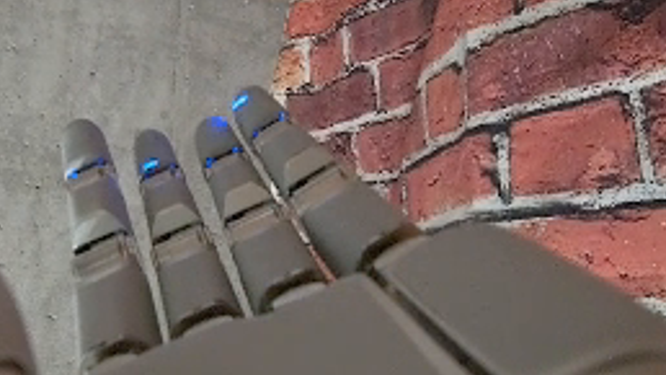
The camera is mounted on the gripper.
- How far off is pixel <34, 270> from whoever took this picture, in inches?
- about 25.9 in
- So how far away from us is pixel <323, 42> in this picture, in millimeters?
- about 837 mm
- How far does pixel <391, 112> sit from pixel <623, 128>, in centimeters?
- about 32.5 cm
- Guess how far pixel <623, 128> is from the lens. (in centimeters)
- about 44.6 cm
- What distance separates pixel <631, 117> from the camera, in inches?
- about 17.4 in
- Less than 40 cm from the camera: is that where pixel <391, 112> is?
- no
